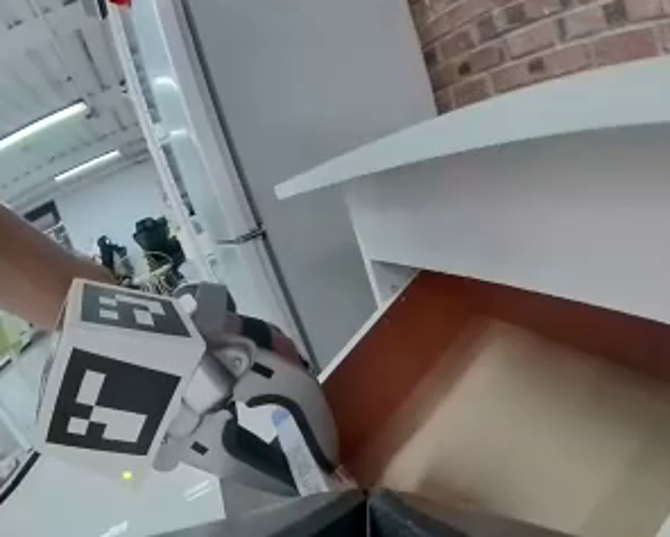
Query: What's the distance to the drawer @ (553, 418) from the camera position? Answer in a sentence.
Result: The drawer @ (553, 418) has a depth from the camera of 22.9 cm.
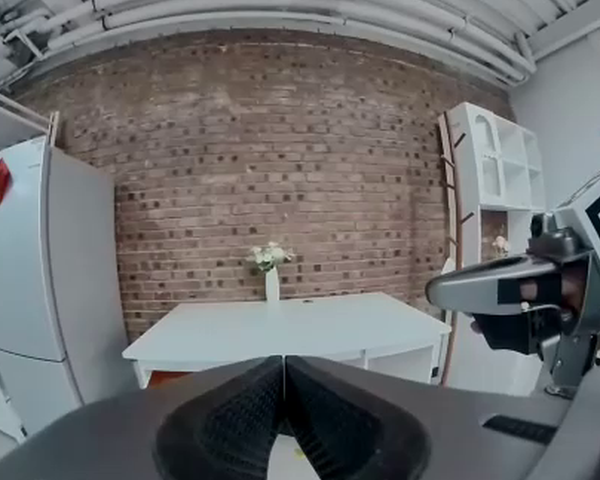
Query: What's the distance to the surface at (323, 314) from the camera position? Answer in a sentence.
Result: The surface at (323, 314) has a depth from the camera of 105.0 cm.
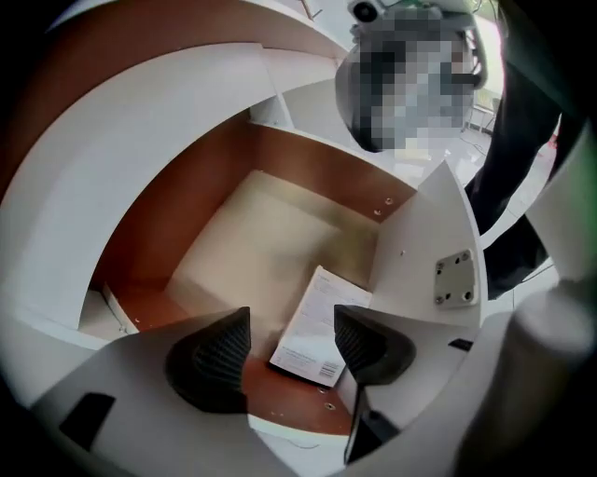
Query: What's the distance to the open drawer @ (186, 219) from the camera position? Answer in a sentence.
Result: The open drawer @ (186, 219) has a depth from the camera of 15.7 cm.
